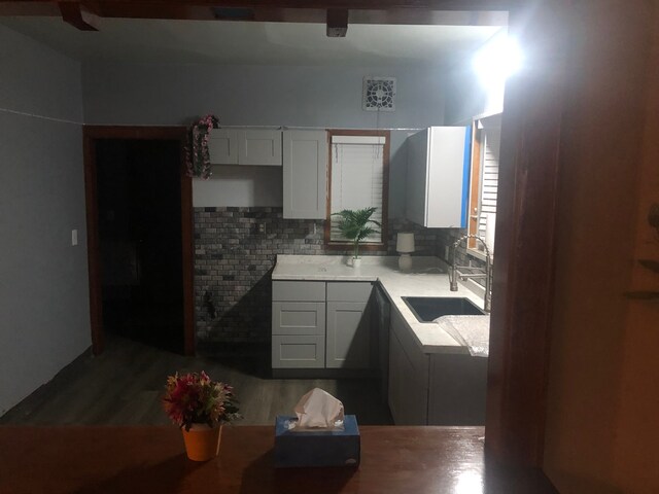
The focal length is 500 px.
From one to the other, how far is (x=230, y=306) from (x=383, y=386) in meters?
1.69

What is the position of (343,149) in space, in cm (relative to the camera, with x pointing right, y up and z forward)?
(12, 86, 436)

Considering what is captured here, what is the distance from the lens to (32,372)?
11.5 ft

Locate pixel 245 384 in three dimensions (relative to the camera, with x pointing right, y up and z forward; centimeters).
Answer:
(-67, -110, 396)

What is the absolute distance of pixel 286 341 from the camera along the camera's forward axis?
3990 millimetres

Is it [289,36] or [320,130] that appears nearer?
[289,36]

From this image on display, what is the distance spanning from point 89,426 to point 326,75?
141 inches

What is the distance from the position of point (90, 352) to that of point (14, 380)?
1.12m

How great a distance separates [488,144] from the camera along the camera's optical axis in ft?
11.0

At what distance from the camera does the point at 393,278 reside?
389 cm

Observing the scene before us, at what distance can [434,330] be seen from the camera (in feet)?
8.18

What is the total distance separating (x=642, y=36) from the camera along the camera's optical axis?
82 centimetres

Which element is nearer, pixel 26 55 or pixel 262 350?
pixel 26 55

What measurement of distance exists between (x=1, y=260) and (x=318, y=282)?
214cm

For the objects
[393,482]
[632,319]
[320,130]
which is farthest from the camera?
[320,130]

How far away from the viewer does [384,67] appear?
4.22 m

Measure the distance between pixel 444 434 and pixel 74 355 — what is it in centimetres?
376

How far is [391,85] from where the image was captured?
168 inches

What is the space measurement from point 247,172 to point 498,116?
223cm

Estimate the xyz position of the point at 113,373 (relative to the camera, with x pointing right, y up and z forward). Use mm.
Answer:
(-1804, -1055, 4145)

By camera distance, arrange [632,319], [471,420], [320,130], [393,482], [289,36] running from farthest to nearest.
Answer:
[320,130]
[289,36]
[471,420]
[393,482]
[632,319]

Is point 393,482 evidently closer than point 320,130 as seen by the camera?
Yes

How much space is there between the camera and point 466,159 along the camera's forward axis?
3541 mm
